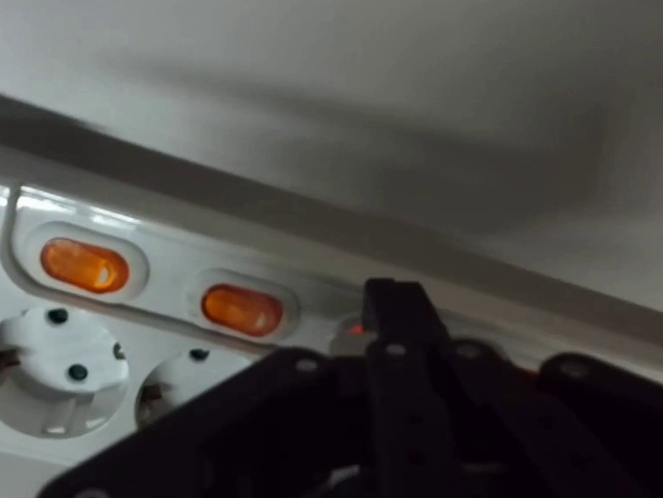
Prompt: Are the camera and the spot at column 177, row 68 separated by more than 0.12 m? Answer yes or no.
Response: Yes.

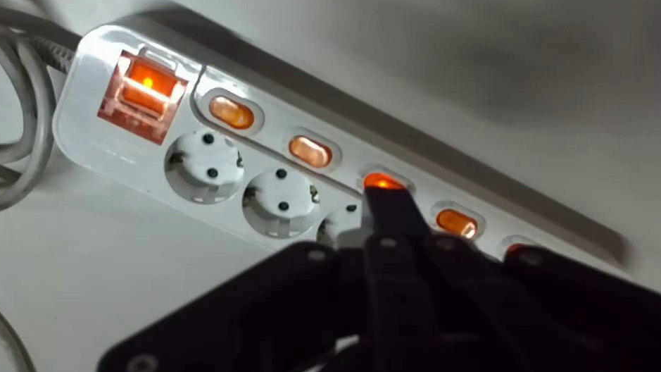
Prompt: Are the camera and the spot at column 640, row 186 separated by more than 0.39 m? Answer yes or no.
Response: No.

